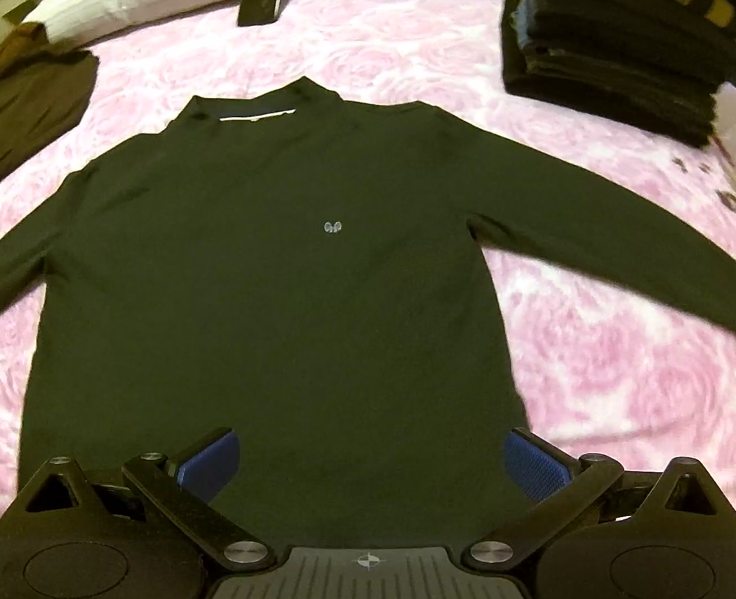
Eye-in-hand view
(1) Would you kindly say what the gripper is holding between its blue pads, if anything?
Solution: The gripper isn't holding anything, as its jaws are open with nothing gripped between them.
(2) nearer the camera? pixel <659, 337> or pixel <327, 138>
Reply in plain English.
Solution: Between pixel <659, 337> and pixel <327, 138>, the one more in the foreground is pixel <659, 337>.
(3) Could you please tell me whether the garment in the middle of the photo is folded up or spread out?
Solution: It is spread out flat.
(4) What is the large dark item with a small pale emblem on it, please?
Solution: It is a dark long-sleeved top with a high collar.
(5) How far is the pink rose-patterned bed cover near <620, 347> from where the picture was taken, in centimetres? A rough figure will do. Reply in plain English.
Solution: Relative to the camera, the pink rose-patterned bed cover near <620, 347> sits at a depth of 40cm.
(6) Relative to the camera, is pixel <242, 540> nearer than pixel <293, 208>?
Solution: yes
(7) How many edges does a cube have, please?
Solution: 12 edges
(8) Which one is more in the foreground, pixel <681, 159> or pixel <117, 282>? Reply in plain English.
Solution: For pixel <681, 159> versus pixel <117, 282>, closer to the camera is pixel <117, 282>.
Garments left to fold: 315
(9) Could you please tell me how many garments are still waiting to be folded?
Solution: 315 garments
